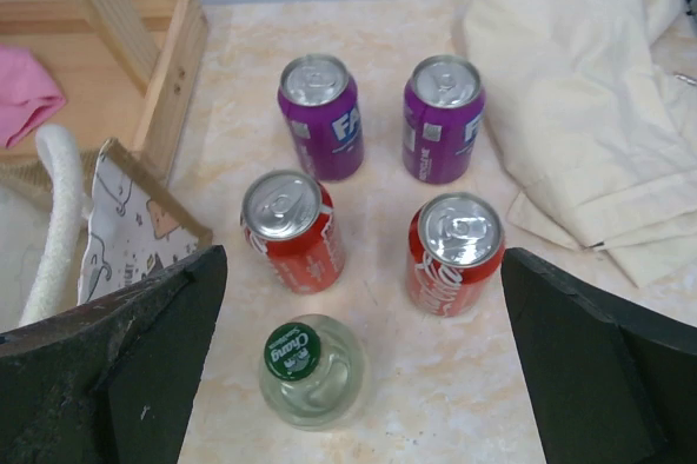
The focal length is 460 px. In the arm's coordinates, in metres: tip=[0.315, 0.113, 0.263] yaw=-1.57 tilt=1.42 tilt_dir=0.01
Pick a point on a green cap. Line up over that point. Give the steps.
Green cap: pixel (304, 373)
Spot straight below the gripper: (386, 388)
Offset right in the image ≈ -0.032 m
Offset up in the image ≈ -0.020 m, after correcting for the viewing angle (in raw pixels, the point is above the landing spot)
Image right, in the arm's axes = (cos(yaw), sin(yaw)) = (cos(-1.57), sin(-1.57)) = (0.001, -1.000)
Image up, in the arm's axes = (-sin(yaw), cos(yaw)) = (1.000, 0.001)
Move = offset right · image right + offset up · image up = -0.032 · (0.001, -1.000) + (-0.020) · (1.000, 0.001) = (-0.020, 0.032) m
Target = tip + move = (0.315, 0.113) + (-0.020, 0.032) = (0.295, 0.145) m
Length of the move = √((-0.020)² + 0.032²) = 0.038 m
Lined up before the move (within 0.02 m)? 0.038 ≥ 0.02, so no
